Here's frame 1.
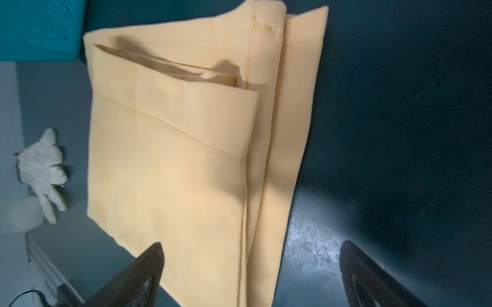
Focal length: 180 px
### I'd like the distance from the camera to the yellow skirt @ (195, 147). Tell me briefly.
About 132 mm from the camera.

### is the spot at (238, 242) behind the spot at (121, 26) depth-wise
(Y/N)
N

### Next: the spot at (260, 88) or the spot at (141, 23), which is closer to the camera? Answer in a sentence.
The nearer one is the spot at (260, 88).

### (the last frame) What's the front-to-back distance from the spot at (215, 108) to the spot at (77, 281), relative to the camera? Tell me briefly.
225 mm.

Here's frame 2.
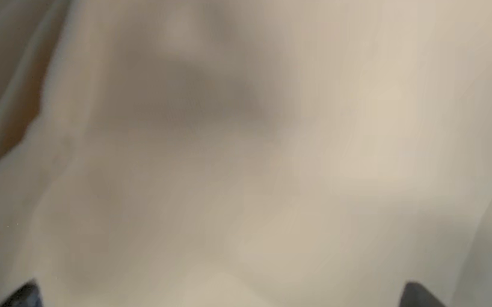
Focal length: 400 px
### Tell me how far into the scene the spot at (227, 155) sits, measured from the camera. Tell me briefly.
Roughly 122 mm.

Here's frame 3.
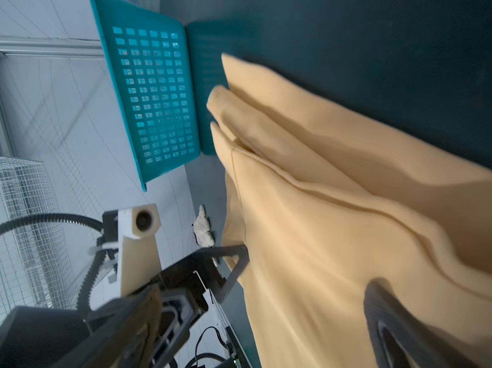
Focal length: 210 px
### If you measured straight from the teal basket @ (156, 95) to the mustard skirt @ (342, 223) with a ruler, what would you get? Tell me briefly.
Around 295 mm, point to point.

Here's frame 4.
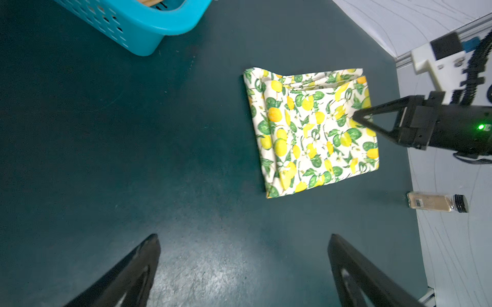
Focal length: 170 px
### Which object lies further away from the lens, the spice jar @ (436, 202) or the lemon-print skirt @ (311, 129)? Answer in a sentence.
It would be the spice jar.

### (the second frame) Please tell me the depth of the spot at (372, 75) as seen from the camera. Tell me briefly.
Roughly 149 mm.

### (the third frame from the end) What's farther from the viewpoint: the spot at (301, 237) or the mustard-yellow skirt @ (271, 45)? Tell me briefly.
the spot at (301, 237)

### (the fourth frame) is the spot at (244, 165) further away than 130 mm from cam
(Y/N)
Y

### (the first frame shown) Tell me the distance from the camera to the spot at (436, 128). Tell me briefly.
Roughly 85 mm from the viewpoint.

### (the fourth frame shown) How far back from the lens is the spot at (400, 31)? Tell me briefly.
542 mm, roughly.

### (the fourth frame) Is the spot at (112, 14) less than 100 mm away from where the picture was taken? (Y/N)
N

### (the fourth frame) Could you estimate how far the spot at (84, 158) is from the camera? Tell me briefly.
About 163 mm.

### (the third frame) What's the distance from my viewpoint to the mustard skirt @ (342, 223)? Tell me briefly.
Close to 99 mm.

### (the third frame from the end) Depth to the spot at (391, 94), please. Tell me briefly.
159 mm from the camera.

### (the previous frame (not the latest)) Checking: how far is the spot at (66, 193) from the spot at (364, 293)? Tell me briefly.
About 731 mm, straight-line.

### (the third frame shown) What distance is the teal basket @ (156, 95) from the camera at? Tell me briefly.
Estimated at 298 mm.

